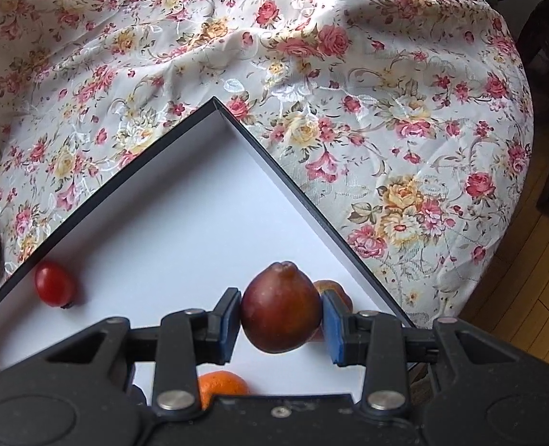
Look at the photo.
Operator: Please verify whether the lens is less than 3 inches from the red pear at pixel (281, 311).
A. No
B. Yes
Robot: A
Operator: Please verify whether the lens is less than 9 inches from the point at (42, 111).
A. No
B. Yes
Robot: A
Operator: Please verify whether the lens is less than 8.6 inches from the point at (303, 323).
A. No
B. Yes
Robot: B
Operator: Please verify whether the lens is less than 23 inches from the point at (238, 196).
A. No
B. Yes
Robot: B
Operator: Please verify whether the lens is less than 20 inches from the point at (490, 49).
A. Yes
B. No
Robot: A
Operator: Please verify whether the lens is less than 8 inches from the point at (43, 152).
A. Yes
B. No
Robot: B
